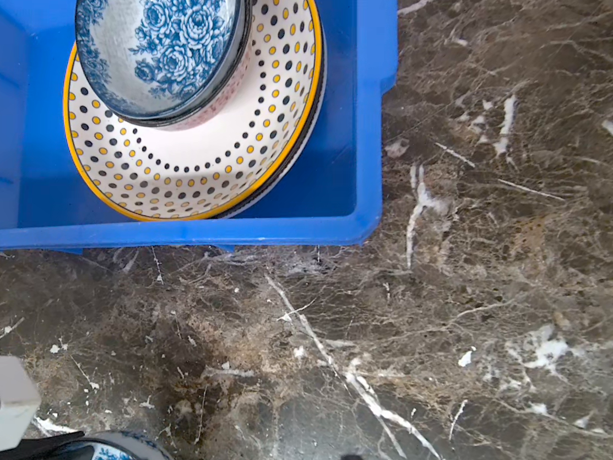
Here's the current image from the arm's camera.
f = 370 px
1. Along the viewing direction, how far away is pixel (568, 414) in mm? Format: JSON
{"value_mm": 253}
2. Estimate the camera's range to the blue-white bowl at (167, 25). Report lengths in mm. Format: JSON
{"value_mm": 261}
3. Checking: how far is pixel (305, 201) from my camera right now in mm? Format: JSON
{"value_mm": 296}
4. Guess how far pixel (197, 438) is from the lens. Report lengths in mm. Format: JSON
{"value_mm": 281}
5. Answer this for the image: pixel (394, 25) closer to the camera than pixel (111, 375)? Format: JSON
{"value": true}
6. Along the viewing direction, how far away is the dotted yellow-rimmed plate at (201, 168) in mm? Format: JSON
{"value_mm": 278}
